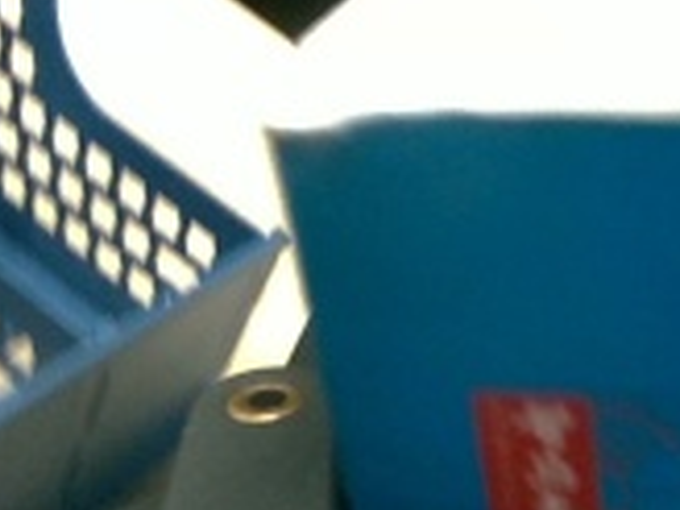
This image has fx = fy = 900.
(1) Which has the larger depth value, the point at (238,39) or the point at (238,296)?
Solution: the point at (238,39)
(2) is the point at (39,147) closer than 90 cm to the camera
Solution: yes
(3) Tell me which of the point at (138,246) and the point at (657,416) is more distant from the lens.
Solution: the point at (138,246)
